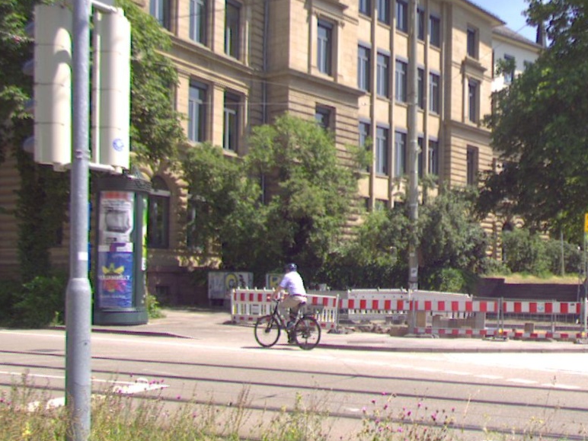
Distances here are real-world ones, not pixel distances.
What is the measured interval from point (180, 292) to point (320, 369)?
854 inches

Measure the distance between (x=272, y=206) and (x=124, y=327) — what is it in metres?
11.3

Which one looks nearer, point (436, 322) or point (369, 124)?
point (436, 322)

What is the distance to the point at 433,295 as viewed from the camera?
77.8ft

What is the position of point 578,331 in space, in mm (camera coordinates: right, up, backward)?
(8504, -3235, -21709)

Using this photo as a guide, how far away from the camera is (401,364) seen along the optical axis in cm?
1382

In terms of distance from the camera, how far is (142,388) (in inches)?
411

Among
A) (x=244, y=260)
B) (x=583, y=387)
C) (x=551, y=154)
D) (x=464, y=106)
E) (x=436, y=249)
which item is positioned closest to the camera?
(x=583, y=387)

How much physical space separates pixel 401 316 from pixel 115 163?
1955 centimetres

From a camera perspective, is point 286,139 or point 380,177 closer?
point 286,139

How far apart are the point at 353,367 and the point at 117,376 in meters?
3.81

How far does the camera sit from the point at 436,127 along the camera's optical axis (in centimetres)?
4911

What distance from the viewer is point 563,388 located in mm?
9995

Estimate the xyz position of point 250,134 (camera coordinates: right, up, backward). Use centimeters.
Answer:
(-200, 414, -3887)

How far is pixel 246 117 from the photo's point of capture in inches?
1529

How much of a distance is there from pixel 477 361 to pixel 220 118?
2492 cm

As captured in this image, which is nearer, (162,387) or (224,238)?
(162,387)

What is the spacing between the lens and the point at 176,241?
113 ft

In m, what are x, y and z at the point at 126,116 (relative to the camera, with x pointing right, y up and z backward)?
(-1.18, 0.72, -5.76)

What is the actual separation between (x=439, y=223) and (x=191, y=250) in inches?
466

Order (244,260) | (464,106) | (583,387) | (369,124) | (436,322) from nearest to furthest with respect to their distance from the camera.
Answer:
1. (583,387)
2. (436,322)
3. (244,260)
4. (369,124)
5. (464,106)

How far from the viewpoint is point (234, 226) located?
1299 inches

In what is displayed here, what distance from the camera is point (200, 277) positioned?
3314 centimetres
